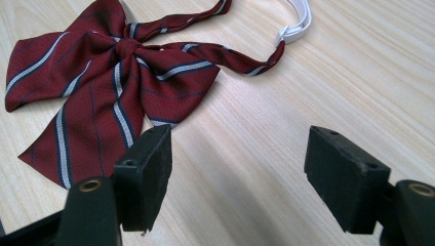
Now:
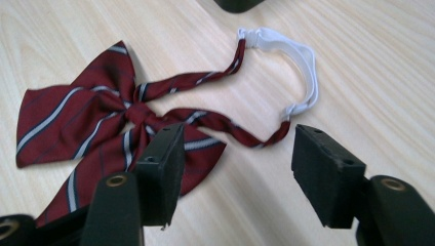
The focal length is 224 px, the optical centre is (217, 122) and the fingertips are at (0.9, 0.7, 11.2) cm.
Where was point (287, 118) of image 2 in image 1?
[281, 39]
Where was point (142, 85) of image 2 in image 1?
[132, 24]
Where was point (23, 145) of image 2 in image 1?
[11, 85]
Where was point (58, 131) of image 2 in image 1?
[49, 71]
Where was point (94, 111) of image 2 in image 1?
[85, 51]
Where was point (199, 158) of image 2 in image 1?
[192, 81]
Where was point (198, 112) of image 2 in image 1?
[189, 44]
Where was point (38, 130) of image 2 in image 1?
[28, 72]
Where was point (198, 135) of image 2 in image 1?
[190, 59]
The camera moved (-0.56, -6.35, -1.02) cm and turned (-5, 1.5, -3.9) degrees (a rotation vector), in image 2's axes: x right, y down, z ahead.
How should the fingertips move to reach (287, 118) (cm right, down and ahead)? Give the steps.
Match in image 1: (281, 39)
Lens distortion: small
Corrected for the turn = (281, 39) rotated by (5, -1.5, 3.9) degrees = (283, 21)
Shift in y = 21 - 118 = -97 px
Pixels from centre = 21 - 122 = -101 px
Depth = (focal length * move down - pixels from centre * move ahead) / shift = (224 * (-6.35) - (-101) * (-1.02)) / (-97) = (-1422.4 - 103.02) / (-97) = -1525.42 / (-97) = 15.7 cm
Right of the camera = (x - centre x) * depth / focal length = (287 - 217) * 15.7 / 224 = 4.9 cm
Down from the camera = (y - centre y) * depth / focal length = (118 - 122) * 15.7 / 224 = -0.3 cm
Offset = (right, down, depth) - fingertips = (4.9, -0.3, 15.7) - (0.9, 0.7, 11.2) = (4.0, -1.0, 4.5) cm
Would closing now pinch that exact spot? no
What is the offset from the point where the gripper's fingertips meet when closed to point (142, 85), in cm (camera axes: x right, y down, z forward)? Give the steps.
Match in image 1: (132, 24)
Lens distortion: small
Corrected for the turn = (132, 24) rotated by (5, -1.5, 3.9) degrees = (129, -8)
Shift in y = -8 - 85 = -93 px
Pixels from centre = -8 - 122 = -130 px
Depth = (focal length * move down - pixels from centre * move ahead) / shift = (224 * (-6.35) - (-130) * (-1.02)) / (-93) = (-1422.4 - 132.6) / (-93) = -1555 / (-93) = 16.7 cm
Right of the camera = (x - centre x) * depth / focal length = (142 - 217) * 16.7 / 224 = -5.6 cm
Down from the camera = (y - centre y) * depth / focal length = (85 - 122) * 16.7 / 224 = -2.8 cm
Offset = (right, down, depth) - fingertips = (-5.6, -2.8, 16.7) - (0.9, 0.7, 11.2) = (-6.5, -3.5, 5.5) cm
Would closing now pinch that exact spot? no
